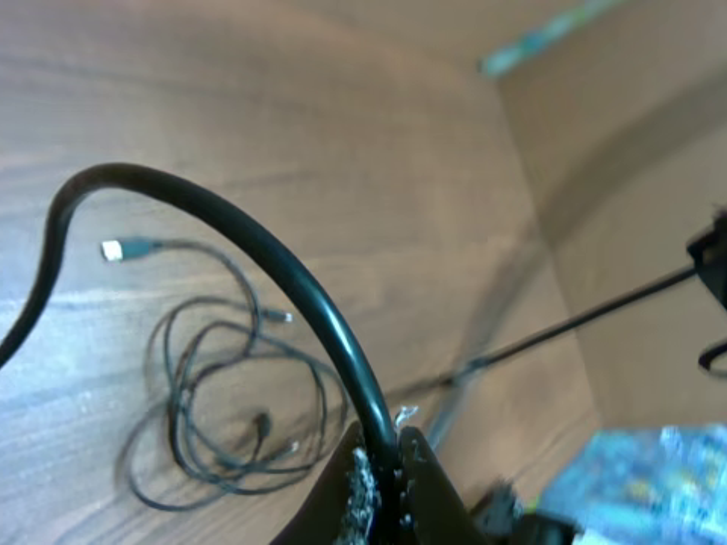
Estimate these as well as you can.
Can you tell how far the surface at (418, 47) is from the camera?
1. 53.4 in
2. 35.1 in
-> 2
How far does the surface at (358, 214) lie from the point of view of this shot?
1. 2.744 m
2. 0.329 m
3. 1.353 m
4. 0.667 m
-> 4
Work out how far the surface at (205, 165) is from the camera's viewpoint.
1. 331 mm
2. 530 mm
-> 2
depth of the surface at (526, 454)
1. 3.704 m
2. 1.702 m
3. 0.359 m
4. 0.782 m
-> 4
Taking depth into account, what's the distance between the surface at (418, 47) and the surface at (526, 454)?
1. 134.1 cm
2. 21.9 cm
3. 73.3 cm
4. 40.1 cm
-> 3
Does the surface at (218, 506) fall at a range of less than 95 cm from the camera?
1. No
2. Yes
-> 2
